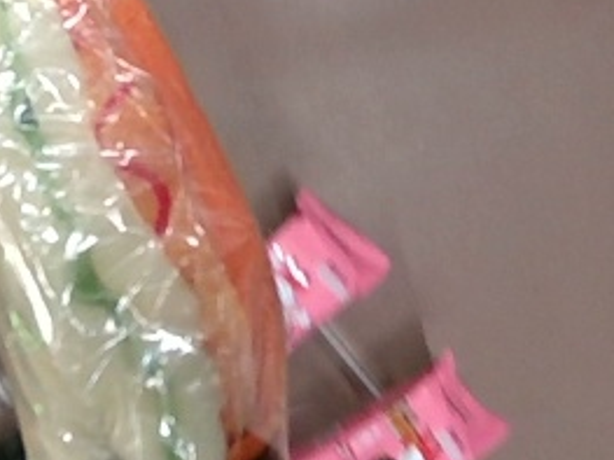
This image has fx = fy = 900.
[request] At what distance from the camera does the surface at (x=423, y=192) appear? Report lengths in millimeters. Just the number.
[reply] 513
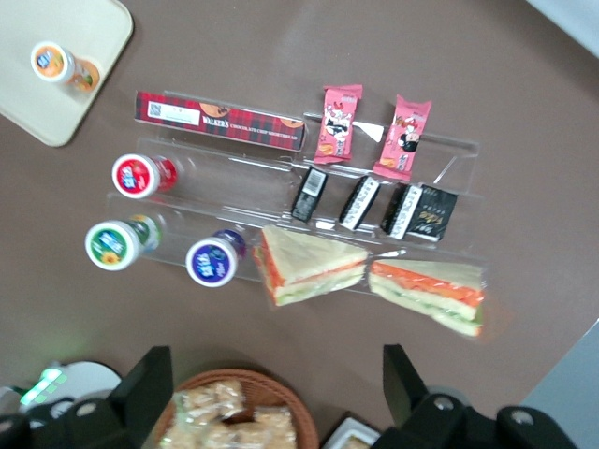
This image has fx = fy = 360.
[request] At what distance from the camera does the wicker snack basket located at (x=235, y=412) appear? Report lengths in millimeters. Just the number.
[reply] 625
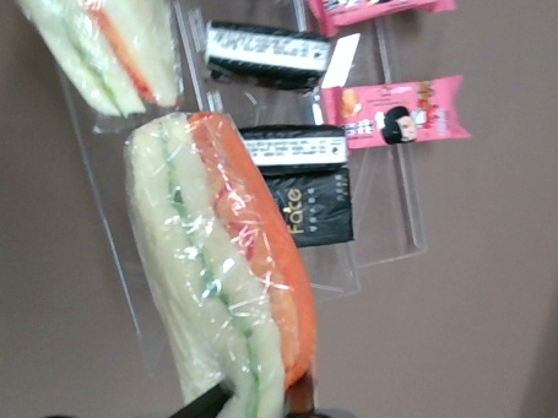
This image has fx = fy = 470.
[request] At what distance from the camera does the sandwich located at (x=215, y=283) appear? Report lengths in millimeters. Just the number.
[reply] 144
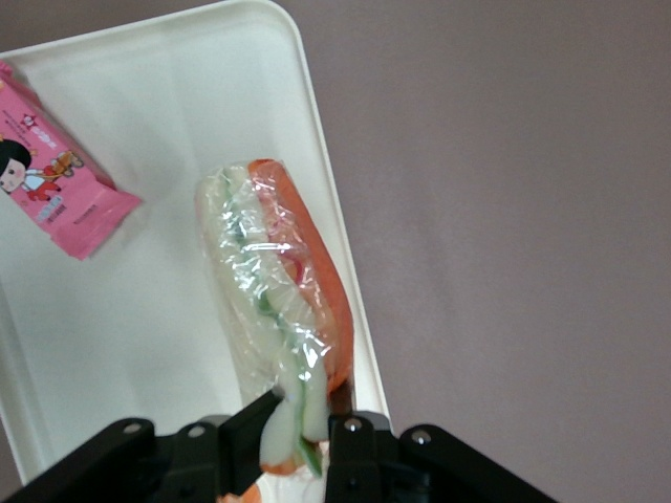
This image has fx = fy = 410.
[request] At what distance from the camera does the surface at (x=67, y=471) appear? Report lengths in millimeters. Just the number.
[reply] 88
